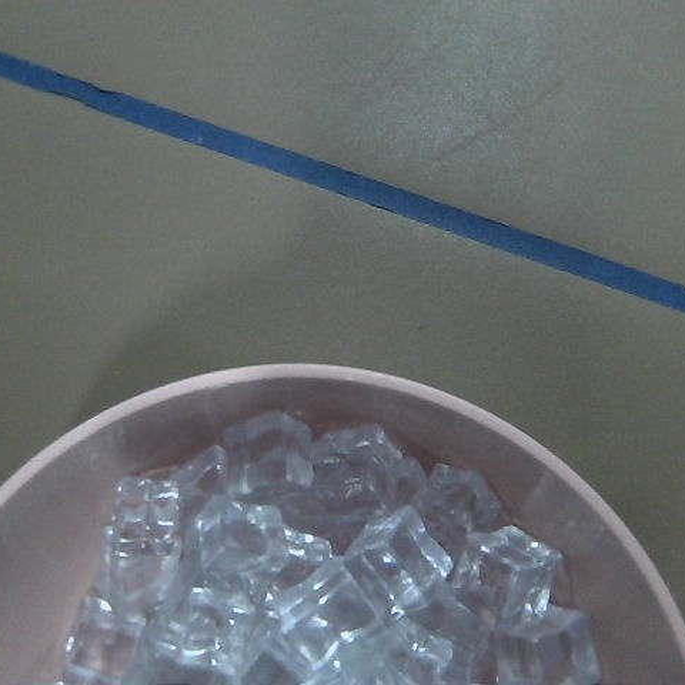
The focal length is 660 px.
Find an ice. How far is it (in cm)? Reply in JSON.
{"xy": [545, 650], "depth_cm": 19.9}
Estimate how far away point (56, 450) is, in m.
0.161
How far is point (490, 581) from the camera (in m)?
0.201
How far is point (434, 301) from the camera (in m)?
0.262
